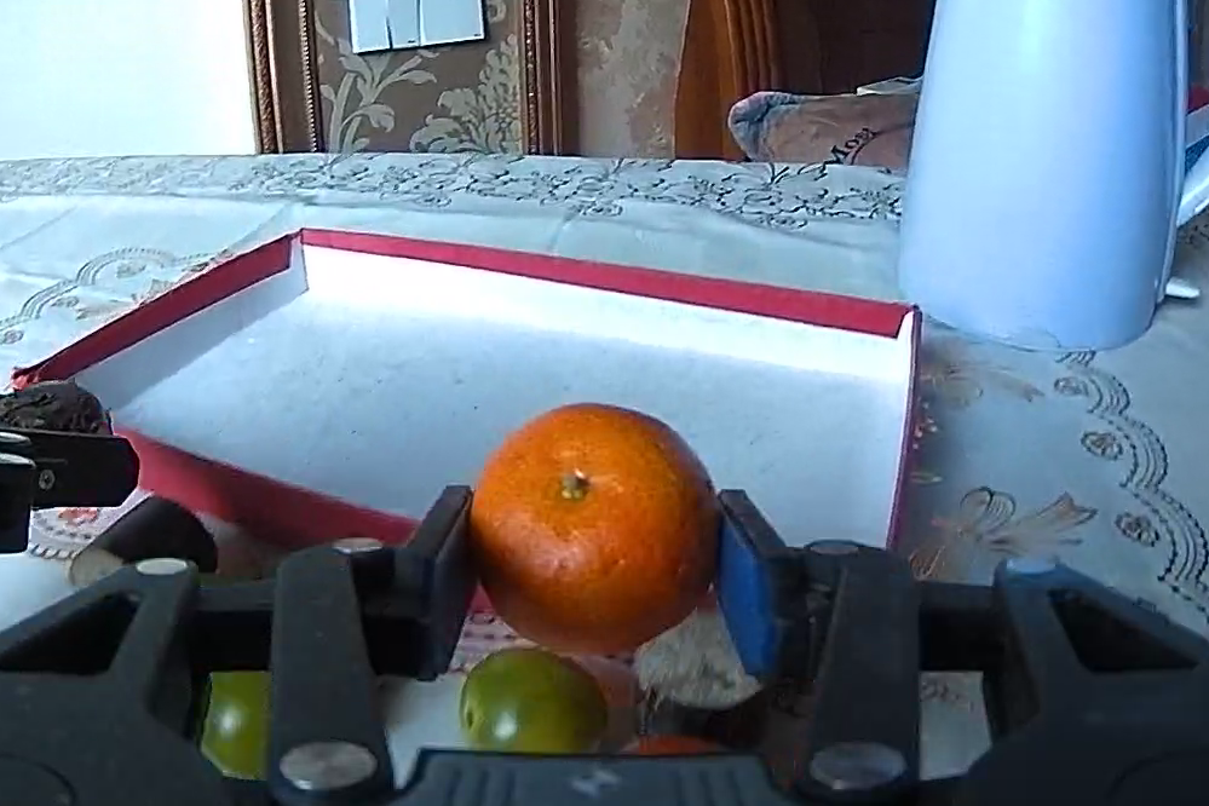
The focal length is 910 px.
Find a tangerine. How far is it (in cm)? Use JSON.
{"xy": [596, 517], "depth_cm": 12.2}
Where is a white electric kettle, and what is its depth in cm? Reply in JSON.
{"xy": [1046, 200], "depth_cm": 39.0}
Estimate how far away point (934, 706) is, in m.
0.194
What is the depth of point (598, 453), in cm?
13.0
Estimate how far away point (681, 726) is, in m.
0.183
